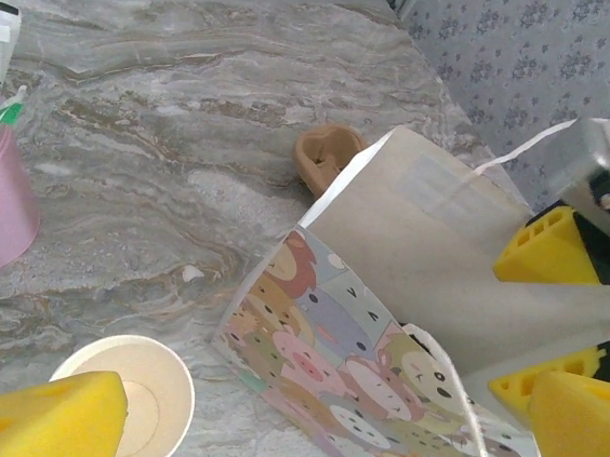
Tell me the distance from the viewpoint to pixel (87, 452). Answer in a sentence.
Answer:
In this image, the depth of pixel (87, 452) is roughly 8.1 cm.
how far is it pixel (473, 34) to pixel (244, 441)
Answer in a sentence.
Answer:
The segment joining pixel (473, 34) and pixel (244, 441) has a length of 80.8 cm.
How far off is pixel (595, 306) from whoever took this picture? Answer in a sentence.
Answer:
The estimated depth of pixel (595, 306) from the camera is 26.8 cm.
